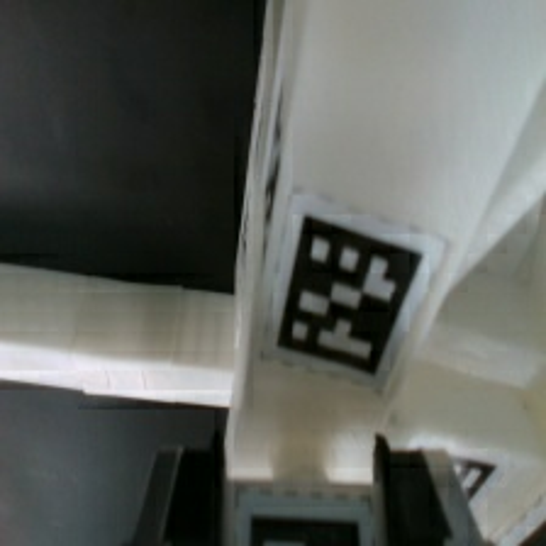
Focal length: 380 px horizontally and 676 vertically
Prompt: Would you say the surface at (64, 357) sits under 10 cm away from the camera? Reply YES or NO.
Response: NO

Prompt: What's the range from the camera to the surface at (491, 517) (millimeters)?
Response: ~101 mm

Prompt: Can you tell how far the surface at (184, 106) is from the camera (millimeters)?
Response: ~173 mm

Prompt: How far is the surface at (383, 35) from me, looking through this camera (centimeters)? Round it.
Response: ~5 cm

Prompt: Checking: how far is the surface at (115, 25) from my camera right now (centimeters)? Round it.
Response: ~16 cm

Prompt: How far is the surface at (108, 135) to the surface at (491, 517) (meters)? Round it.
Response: ~0.17 m

